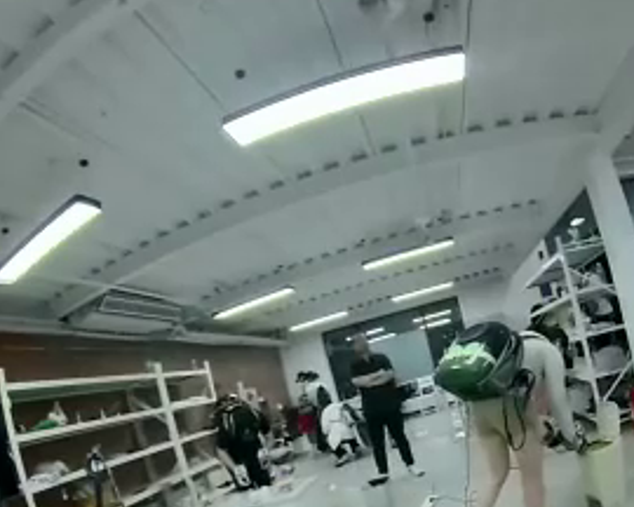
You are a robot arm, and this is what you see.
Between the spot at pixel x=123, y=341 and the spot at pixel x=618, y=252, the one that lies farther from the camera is the spot at pixel x=123, y=341.
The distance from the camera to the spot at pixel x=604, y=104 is two hundred thirty-six centimetres.
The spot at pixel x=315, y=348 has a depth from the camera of four hundred ninety centimetres.
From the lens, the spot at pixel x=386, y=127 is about two hundred seventy-four centimetres away.
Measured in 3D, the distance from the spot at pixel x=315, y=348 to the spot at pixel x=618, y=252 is three hundred eighty-seven centimetres.
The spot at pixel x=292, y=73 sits two hundred eighteen centimetres from the camera.
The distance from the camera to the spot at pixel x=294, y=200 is three hundred sixteen centimetres.
